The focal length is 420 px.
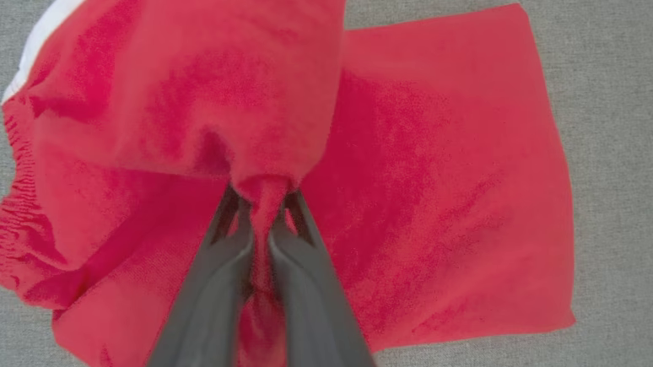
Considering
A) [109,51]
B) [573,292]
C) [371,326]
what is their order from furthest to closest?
[573,292] > [371,326] > [109,51]

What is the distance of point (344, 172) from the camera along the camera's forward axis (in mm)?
200

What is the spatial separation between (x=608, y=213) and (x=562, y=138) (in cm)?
4.7

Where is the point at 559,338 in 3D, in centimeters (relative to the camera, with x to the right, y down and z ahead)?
(11.9, 7.9, 23.7)

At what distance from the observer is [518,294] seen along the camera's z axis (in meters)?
0.212

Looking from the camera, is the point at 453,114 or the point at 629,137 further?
the point at 629,137

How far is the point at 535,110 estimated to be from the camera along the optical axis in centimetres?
21.4

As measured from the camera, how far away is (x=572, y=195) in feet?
0.787

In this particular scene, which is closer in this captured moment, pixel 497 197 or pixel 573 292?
pixel 497 197

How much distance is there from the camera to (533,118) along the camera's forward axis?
21.3 cm

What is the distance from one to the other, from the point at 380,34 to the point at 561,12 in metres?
0.112

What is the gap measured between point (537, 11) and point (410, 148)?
0.122 metres

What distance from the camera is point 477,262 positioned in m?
0.206

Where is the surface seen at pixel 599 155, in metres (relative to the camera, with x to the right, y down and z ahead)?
(0.149, -0.016, 0.244)

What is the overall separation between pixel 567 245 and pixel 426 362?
0.294ft

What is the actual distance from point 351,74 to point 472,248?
0.324ft

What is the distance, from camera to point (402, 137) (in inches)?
7.92

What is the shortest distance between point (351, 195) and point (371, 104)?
44 mm

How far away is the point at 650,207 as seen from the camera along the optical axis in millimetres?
248

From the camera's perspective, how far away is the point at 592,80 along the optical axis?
0.805 feet

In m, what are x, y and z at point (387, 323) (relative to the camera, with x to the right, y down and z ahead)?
(0.027, 0.063, 0.202)

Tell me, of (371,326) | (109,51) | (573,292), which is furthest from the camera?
(573,292)
